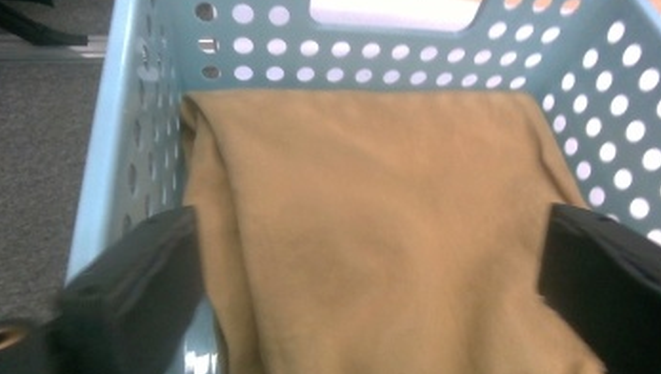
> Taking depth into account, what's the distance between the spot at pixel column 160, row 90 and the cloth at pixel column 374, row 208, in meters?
0.094
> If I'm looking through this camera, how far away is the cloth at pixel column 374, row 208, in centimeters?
17.3
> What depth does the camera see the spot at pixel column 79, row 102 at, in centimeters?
102.7
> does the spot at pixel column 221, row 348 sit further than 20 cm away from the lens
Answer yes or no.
no
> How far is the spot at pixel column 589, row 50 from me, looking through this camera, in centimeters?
20.5
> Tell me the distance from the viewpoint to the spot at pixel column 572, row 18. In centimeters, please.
20.2
